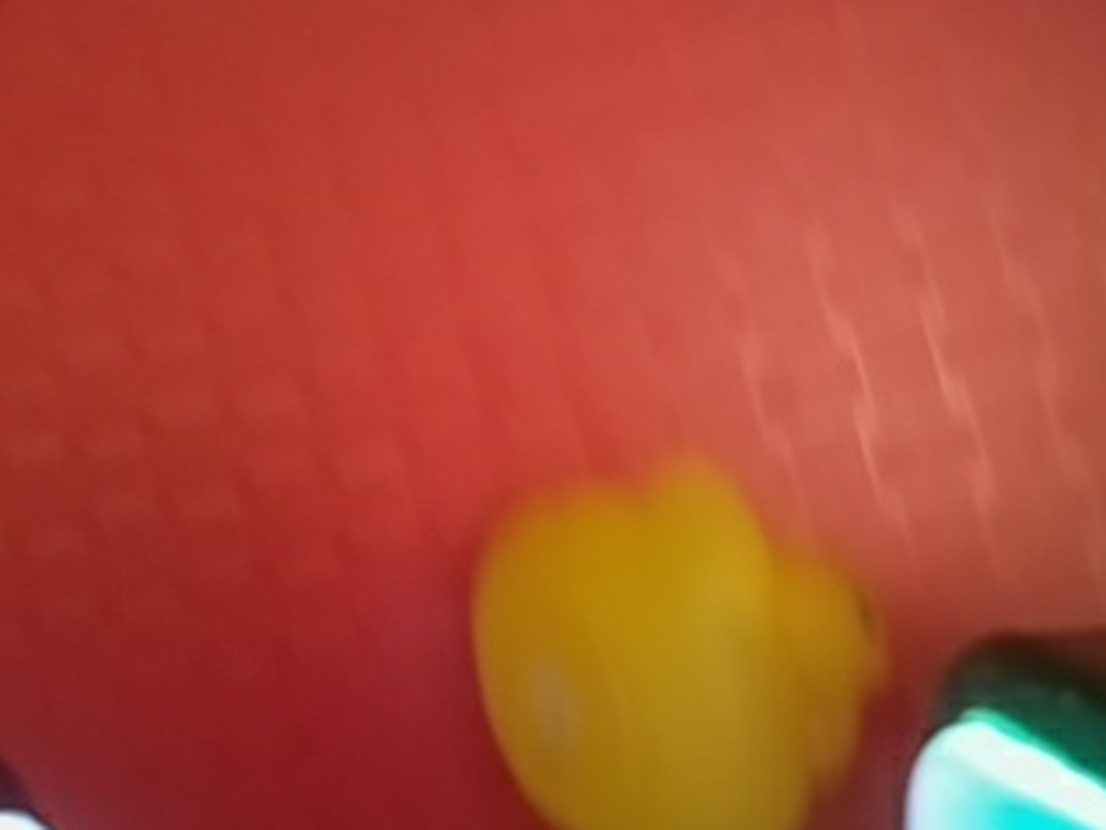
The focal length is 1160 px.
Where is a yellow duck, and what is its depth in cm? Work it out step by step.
Location: (677, 670)
Opposite edges: (498, 536), (814, 796)
Size in the image = √((814 − 498)² + (796 − 536)²) = 409 px
Real size ≈ 3.5 cm
Distance from the camera = focal length × real size ÷ size in the image = 1160 × 3.5 ÷ 409 = 9.9 cm
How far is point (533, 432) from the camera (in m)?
0.110
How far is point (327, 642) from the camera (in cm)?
11.0
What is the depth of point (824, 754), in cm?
9.8
